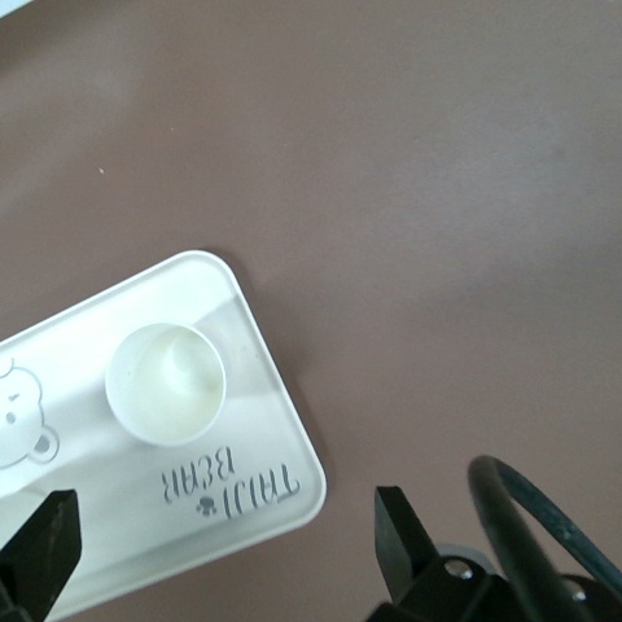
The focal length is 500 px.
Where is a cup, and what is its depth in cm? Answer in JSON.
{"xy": [166, 372], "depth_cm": 39.0}
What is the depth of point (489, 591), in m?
0.098
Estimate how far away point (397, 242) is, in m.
0.366
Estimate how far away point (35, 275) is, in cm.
40.4
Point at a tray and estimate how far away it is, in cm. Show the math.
Location: (166, 511)
Edges: (50, 318), (168, 575)
Apparent size = √((168 − 50)² + (575 − 318)²) = 283 px
True size ≈ 22.5 cm
Distance from the camera = focal length × true size / apparent size = 500 × 22.5 / 283 = 39.8 cm
